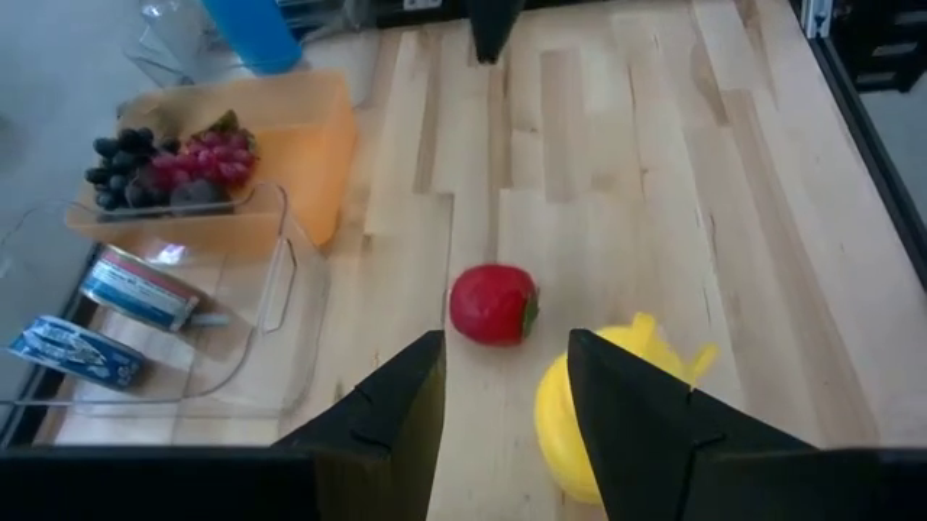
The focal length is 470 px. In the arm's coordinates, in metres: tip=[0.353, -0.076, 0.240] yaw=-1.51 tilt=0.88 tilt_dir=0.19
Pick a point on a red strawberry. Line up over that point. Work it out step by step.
Red strawberry: at (494, 291)
Going straight down, the gripper lands at: (541, 471)
Offset right in the image ≈ -0.023 m
Offset up in the image ≈ 0.115 m
Image right, in the arm's axes = (cos(yaw), sin(yaw)) = (cos(-1.51), sin(-1.51)) = (0.061, -0.998)
Image up, in the arm's axes = (-sin(yaw), cos(yaw)) = (0.998, 0.061)
Move = offset right · image right + offset up · image up = -0.023 · (0.061, -0.998) + 0.115 · (0.998, 0.061) = (0.113, 0.030) m
Goal = tip + move = (0.353, -0.076) + (0.113, 0.030) = (0.466, -0.046) m
Length of the move = √(0.113² + 0.030²) = 0.117 m
Lined up before the move (within 0.02 m)? 0.117 ≥ 0.02, so no
